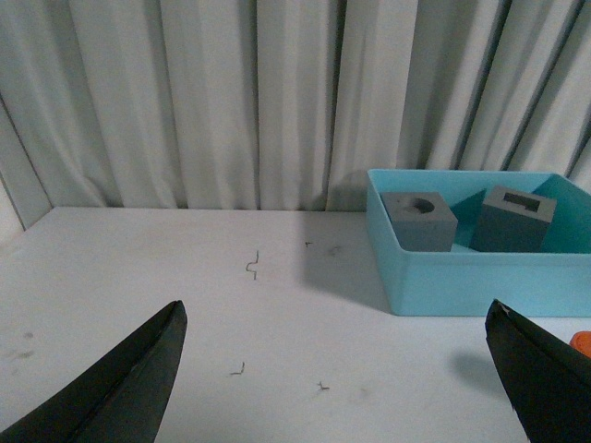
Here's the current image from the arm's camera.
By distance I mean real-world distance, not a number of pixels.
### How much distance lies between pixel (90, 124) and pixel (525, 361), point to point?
Between pixel (90, 124) and pixel (525, 361), the distance is 66.5 cm.

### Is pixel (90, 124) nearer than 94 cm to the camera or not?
yes

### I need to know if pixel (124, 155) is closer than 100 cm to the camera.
yes

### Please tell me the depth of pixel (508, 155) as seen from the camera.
Pixel (508, 155) appears at a camera distance of 62.7 cm.

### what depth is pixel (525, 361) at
Along the camera's viewing axis, pixel (525, 361) is 8.4 cm out.

